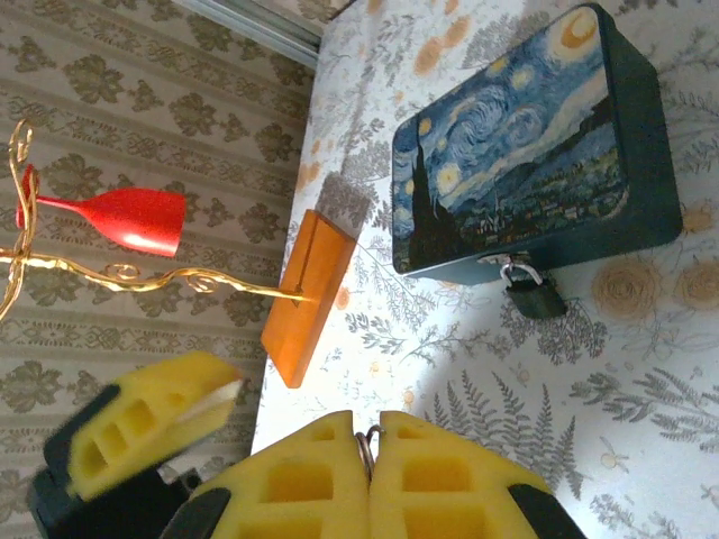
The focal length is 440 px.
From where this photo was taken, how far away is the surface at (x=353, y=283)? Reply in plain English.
From the viewpoint of this photo, the surface at (x=353, y=283) is 0.52 metres away.
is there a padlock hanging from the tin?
yes, a small dark padlock hangs from the front of the tin.
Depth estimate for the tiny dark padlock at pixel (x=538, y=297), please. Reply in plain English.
In camera coordinates, the tiny dark padlock at pixel (x=538, y=297) has a depth of 0.29 metres.
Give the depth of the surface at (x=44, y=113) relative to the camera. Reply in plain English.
Relative to the camera, the surface at (x=44, y=113) sits at a depth of 0.57 metres.
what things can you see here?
a painted tin with a padlock, a gold stand on a wooden base, a red cup-like piece, a floral tablecloth and yellow gripper fingers.
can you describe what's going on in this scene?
a gripper with yellow fingers is reaching over a table covered in a white cloth with a plant and flower print. on the cloth there's a dark tin with a swirly night-sky painting on its lid and a padlock on its front, plus a gold metal stand on an orange-brown wooden base with a red cup-like piece hanging from it. patterned beige and brown fabric or wallpaper fills the background.
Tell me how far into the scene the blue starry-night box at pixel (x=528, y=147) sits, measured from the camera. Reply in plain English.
The camera sees the blue starry-night box at pixel (x=528, y=147) at a depth of 0.25 metres.
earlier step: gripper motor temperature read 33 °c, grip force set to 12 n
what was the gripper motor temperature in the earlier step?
33 °c
